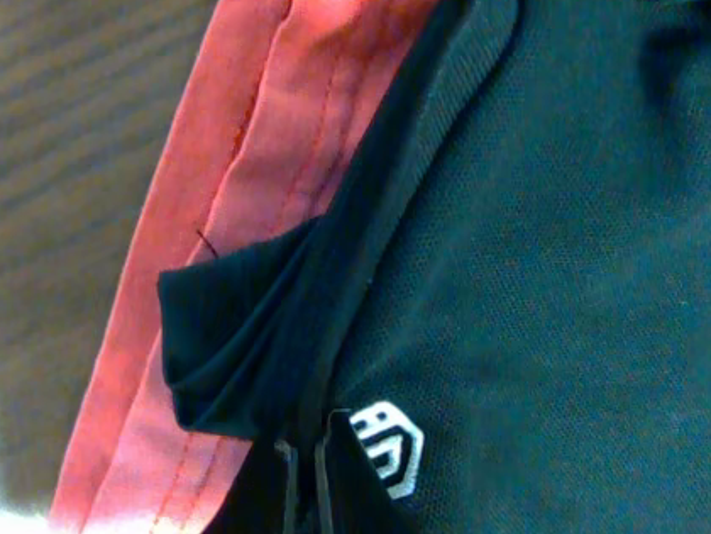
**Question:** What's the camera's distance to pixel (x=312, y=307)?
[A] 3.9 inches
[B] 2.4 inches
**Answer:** A

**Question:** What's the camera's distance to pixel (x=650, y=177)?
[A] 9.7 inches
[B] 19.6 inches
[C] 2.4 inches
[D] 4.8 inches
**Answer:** D

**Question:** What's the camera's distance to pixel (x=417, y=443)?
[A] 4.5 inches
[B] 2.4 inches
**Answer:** A

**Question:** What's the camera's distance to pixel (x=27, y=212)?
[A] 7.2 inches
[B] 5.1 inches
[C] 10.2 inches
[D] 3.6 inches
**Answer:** D

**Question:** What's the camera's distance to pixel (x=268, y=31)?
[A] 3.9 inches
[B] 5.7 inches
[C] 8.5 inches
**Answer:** A

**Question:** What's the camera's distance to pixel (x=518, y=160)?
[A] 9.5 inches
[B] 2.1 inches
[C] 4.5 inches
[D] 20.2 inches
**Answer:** C

